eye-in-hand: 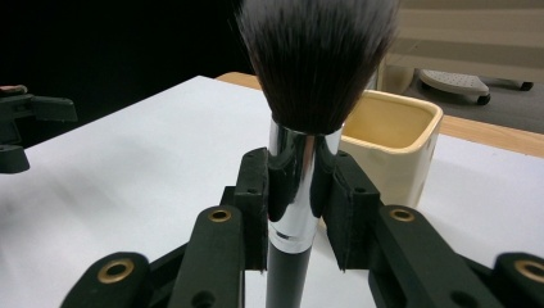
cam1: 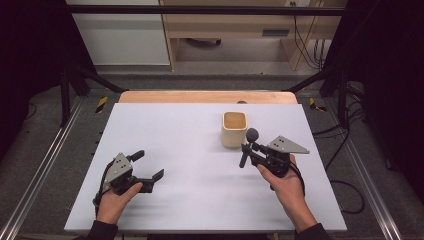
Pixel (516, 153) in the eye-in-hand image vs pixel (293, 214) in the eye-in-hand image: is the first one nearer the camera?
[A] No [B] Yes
A
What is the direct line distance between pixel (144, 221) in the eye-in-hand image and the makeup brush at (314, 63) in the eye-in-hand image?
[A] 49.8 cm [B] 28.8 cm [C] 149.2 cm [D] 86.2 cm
B
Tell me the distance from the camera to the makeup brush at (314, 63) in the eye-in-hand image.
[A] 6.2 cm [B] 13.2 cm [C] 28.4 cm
A
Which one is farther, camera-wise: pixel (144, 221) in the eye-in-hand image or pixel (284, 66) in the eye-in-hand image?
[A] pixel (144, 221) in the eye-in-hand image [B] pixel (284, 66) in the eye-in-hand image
A
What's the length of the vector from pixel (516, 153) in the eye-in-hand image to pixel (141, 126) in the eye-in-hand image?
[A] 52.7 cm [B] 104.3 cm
A
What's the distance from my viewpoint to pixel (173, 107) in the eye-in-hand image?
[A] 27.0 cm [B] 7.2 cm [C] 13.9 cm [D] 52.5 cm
D
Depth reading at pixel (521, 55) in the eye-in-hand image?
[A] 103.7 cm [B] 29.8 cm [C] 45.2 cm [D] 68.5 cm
A
